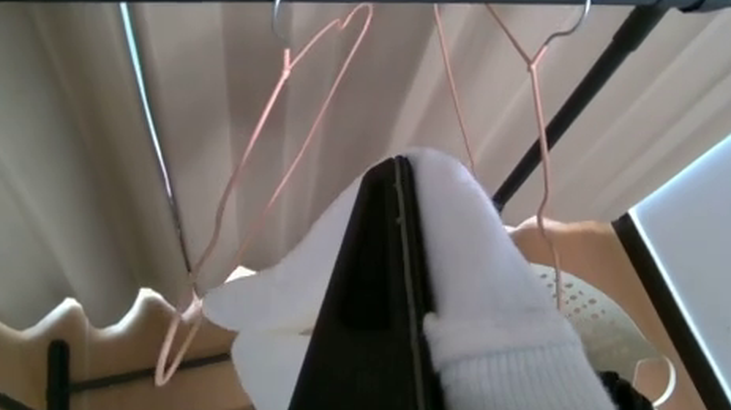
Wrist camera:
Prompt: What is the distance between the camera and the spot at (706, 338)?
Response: 153.1 cm.

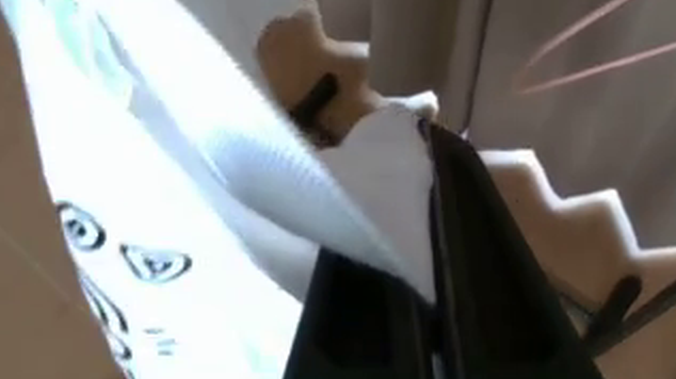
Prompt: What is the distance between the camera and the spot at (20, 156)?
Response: 158.7 cm.

